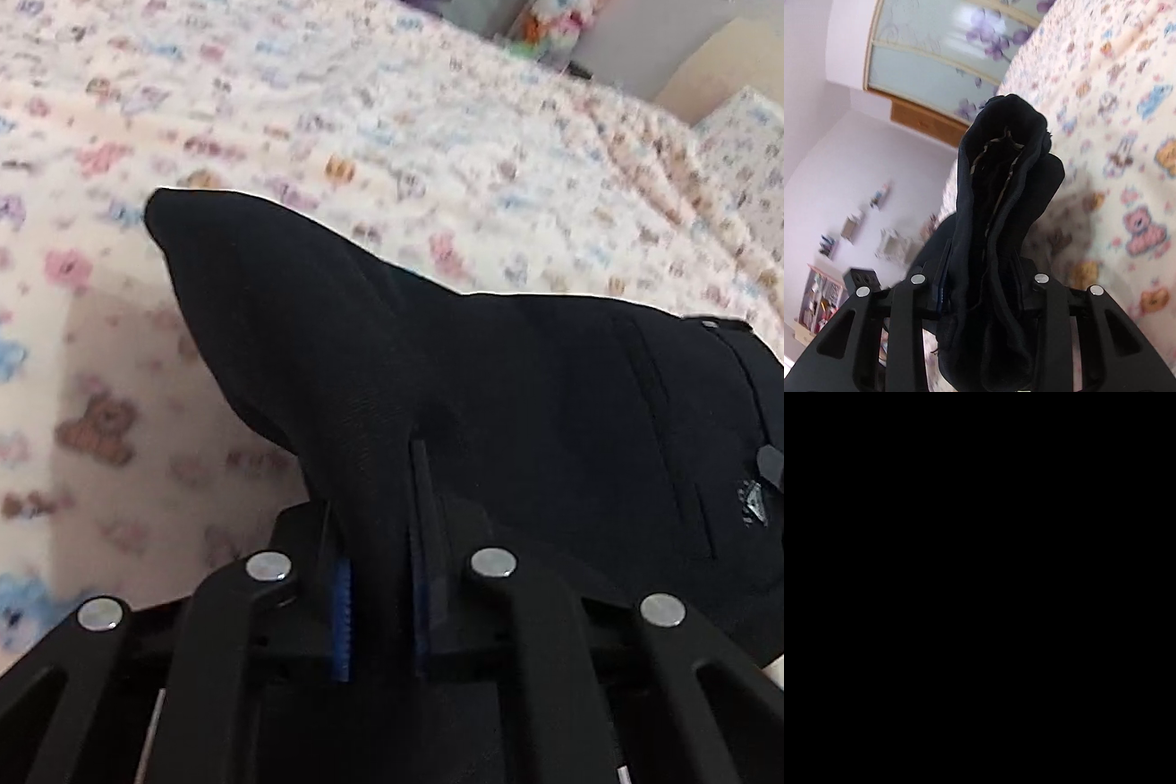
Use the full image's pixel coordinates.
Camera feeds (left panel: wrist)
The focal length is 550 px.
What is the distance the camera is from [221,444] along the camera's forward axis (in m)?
0.24

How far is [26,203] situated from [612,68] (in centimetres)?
190.5

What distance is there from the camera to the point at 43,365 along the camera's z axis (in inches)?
8.50

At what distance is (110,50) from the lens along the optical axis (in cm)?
38.9

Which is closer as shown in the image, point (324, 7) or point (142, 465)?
point (142, 465)

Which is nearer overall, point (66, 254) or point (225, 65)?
point (66, 254)

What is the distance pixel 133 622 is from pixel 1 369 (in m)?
0.20

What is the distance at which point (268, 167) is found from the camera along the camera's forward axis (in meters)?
0.38

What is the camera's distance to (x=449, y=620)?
75 millimetres

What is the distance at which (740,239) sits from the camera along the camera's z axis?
859 millimetres

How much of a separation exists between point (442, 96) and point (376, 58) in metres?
0.12

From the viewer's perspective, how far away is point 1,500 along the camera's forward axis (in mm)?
170

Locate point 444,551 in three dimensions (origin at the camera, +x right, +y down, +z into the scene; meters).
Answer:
(0.009, 0.026, 0.088)

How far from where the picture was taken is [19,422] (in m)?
0.20

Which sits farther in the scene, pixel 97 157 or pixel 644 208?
pixel 644 208

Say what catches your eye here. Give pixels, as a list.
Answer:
- black pants [525, 383]

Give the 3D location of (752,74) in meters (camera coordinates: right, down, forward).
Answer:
(0.967, -0.798, 1.040)

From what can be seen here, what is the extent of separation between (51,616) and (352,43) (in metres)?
0.81
